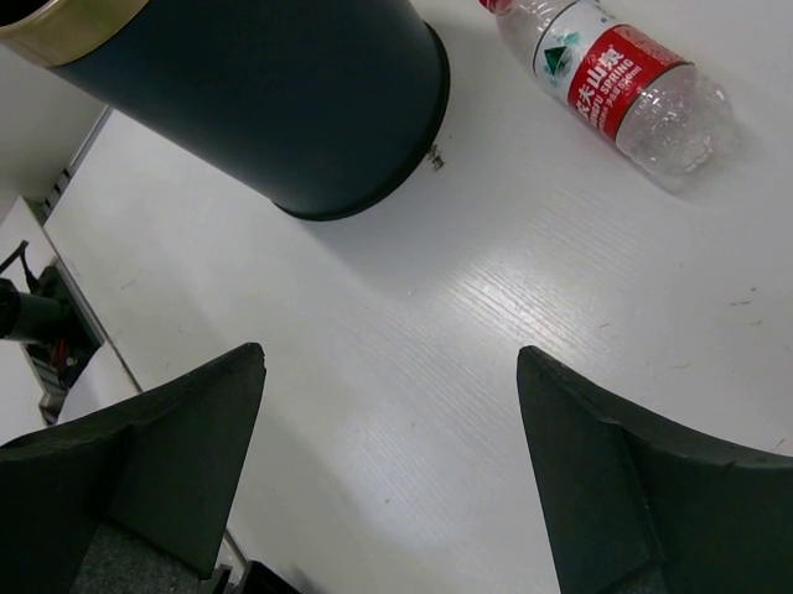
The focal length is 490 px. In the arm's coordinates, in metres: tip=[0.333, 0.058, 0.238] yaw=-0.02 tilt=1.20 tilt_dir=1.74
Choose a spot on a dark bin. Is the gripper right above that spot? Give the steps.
Dark bin: pixel (312, 99)
Where the gripper would land: (542, 400)
Offset right in the image ≈ -0.115 m
Offset up in the image ≈ 0.200 m
Image right, in the arm's axes = (cos(yaw), sin(yaw)) = (cos(-0.02), sin(-0.02)) = (1.000, -0.020)
Image up, in the arm's axes = (-sin(yaw), cos(yaw)) = (0.020, 1.000)
Move = offset right × image right + offset up × image up = -0.115 × (1.000, -0.020) + 0.200 × (0.020, 1.000) = (-0.111, 0.202) m
New position = tip + move = (0.333, 0.058) + (-0.111, 0.202) = (0.222, 0.260) m
Length of the move = √((-0.111)² + 0.202²) = 0.230 m
Lined up (within 0.02 m)? 0.230 ≥ 0.02, so no
